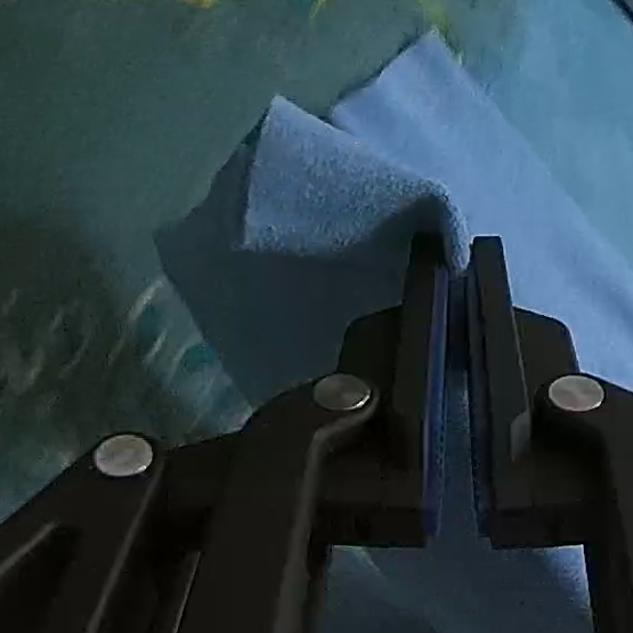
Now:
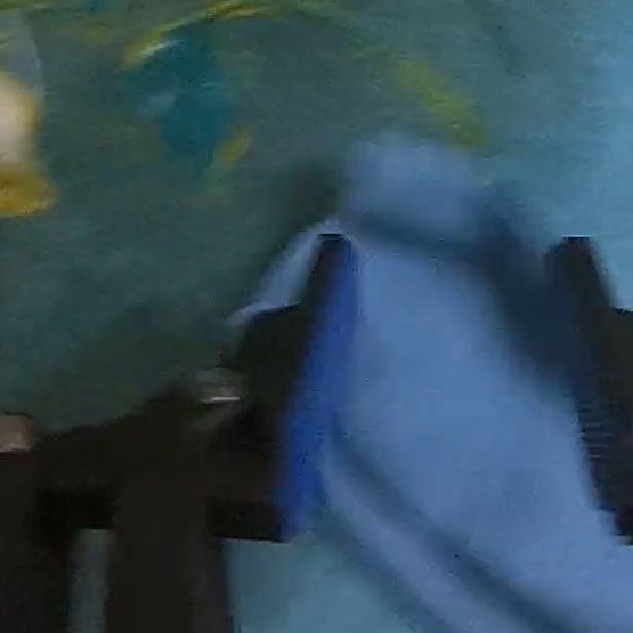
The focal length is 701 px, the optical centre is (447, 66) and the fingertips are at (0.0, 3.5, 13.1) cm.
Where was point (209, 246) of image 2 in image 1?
[315, 49]
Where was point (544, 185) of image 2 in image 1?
[486, 71]
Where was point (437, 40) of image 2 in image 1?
out of view
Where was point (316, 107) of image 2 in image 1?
out of view
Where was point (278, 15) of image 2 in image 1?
out of view
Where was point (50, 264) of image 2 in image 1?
[219, 35]
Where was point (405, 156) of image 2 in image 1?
[413, 31]
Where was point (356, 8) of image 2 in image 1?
out of view
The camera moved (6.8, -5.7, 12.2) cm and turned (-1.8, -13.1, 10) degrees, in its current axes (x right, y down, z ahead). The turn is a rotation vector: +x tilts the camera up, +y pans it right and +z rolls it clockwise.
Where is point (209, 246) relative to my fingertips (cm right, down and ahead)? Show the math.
In image 1: (315, 49)
Lens distortion: large, but it has little effect on this depth
Corrected for the turn = (315, 49) rotated by (1.8, 13.1, -10) degrees = (473, 36)
Parallax in x = 473 - 209 = 264 px
Pixels from centre = 473 - 447 = 26 px
Depth = (focal length * move right - pixels from centre * move ahead) / parallax = (701 * 6.8 - 26 * 12.2) / 264 = (4766.8 - 317.2) / 264 = 4449.6 / 264 = 16.9 cm
Right of the camera ~ -6.1 cm
Down from the camera ~ 4.6 cm
From the fingertips = (right, down, depth) - fingertips = (-6.1, 4.6, 16.9) - (0.0, 3.5, 13.1) = (-6.1, 1.1, 3.8) cm
Would closing now pinch that exact spot? no
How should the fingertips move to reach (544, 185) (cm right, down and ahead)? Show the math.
In image 1: (486, 71)
Lens distortion: small
Corrected for the turn = (486, 71) rotated by (1.8, 13.1, -10) degrees = (649, 27)
Parallax in y = 27 - 185 = -158 px
Pixels from centre = 27 - 66 = -39 px
Depth = (focal length * move down - pixels from centre * move ahead) / parallax = (701 * (-5.7) - (-39) * 12.2) / (-158) = (-3995.7 - (-475.8)) / (-158) = -3519.9 / (-158) = 22.3 cm
Right of the camera = (x - centre x) * depth / focal length = (544 - 447) * 22.3 / 701 = 3.1 cm
Down from the camera = (y - centre y) * depth / focal length = (185 - 66) * 22.3 / 701 = 3.8 cm
From the fingertips = (right, down, depth) - fingertips = (3.1, 3.8, 22.3) - (0.0, 3.5, 13.1) = (3.1, 0.3, 9.2) cm
Would closing now pinch that exact spot? no
